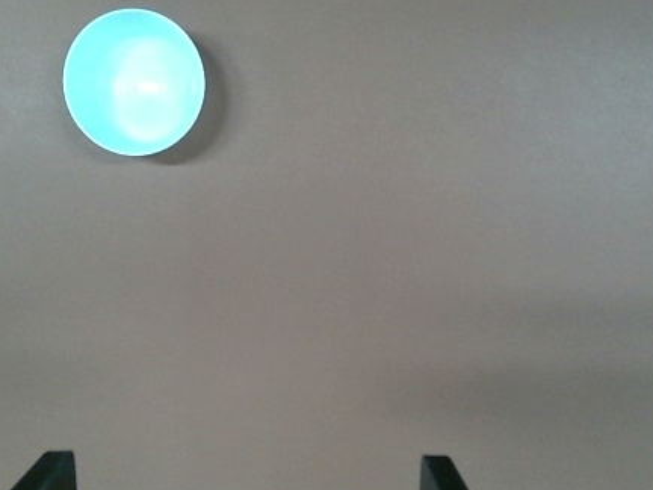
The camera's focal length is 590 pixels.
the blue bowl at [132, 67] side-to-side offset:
5.1 in left
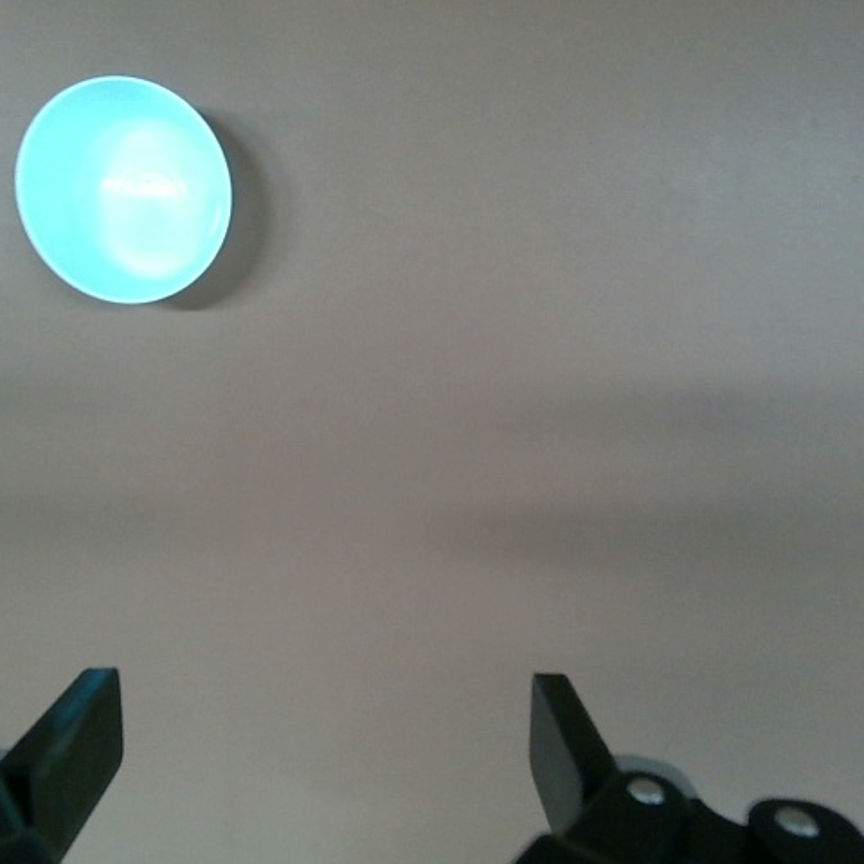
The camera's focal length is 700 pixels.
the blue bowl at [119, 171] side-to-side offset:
5.6 in left
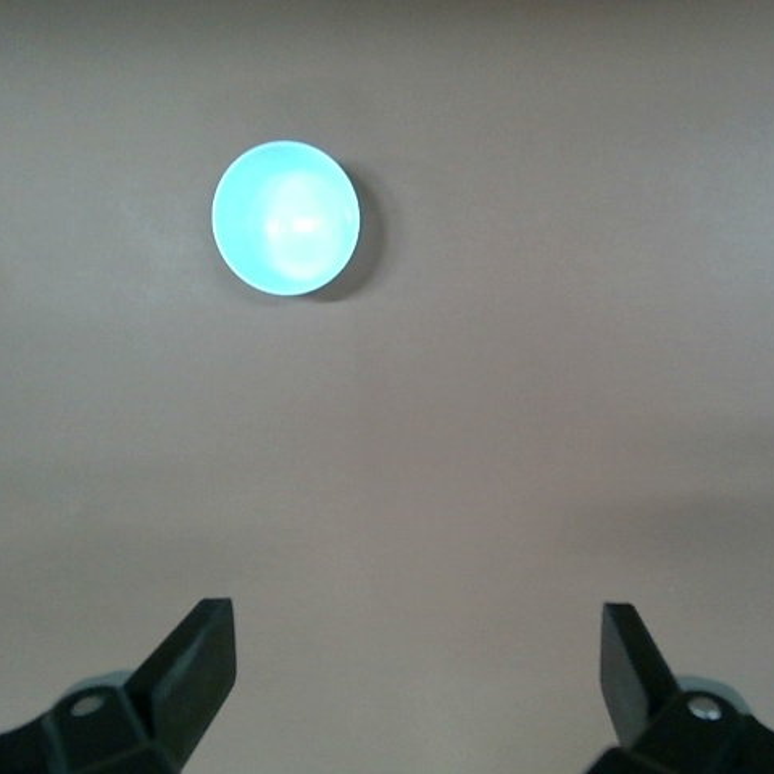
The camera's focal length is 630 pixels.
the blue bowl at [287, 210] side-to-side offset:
5.4 in left
